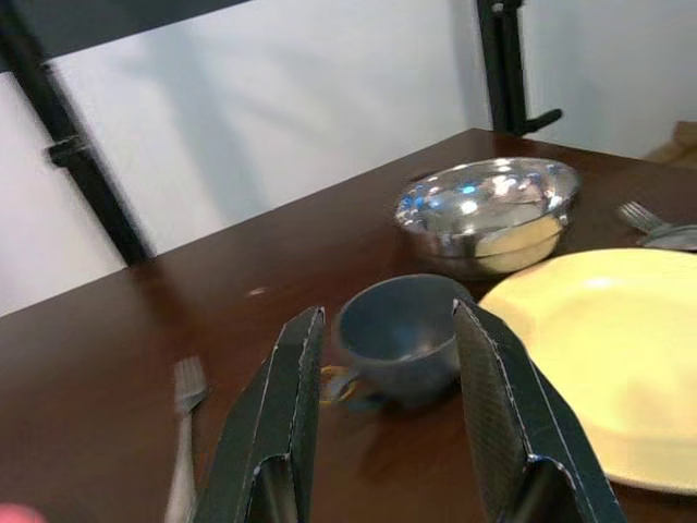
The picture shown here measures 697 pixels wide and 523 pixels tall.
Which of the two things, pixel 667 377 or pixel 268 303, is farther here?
pixel 268 303

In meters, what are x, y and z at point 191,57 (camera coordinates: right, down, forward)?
(-0.320, -0.399, 0.866)

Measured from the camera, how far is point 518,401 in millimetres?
73

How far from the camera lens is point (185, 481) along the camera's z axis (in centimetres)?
29.5

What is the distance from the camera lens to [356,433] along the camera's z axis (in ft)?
0.960

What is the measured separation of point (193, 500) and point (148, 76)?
0.817 meters

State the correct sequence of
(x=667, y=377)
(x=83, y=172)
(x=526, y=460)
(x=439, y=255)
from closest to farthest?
(x=526, y=460)
(x=667, y=377)
(x=439, y=255)
(x=83, y=172)

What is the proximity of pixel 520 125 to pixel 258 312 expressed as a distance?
2.601 ft

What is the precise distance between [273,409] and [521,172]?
41.2cm

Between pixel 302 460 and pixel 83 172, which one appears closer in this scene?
pixel 302 460

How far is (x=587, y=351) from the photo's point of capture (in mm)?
296

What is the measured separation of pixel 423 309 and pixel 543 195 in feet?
0.586

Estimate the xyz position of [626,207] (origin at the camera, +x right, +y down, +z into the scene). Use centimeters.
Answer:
(26.6, -5.1, 43.1)

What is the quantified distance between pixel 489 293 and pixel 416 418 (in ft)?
0.392

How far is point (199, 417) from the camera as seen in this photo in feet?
1.152

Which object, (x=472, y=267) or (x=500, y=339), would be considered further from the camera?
(x=472, y=267)

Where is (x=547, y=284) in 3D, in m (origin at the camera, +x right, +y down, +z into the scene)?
(0.152, 0.019, 0.349)

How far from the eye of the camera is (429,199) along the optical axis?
446mm

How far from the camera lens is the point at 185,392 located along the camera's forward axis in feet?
1.256

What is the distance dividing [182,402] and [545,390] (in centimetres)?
35.8

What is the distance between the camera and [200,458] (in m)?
0.314

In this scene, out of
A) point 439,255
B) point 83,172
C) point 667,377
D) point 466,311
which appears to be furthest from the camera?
point 83,172

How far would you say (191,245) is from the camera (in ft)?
2.367
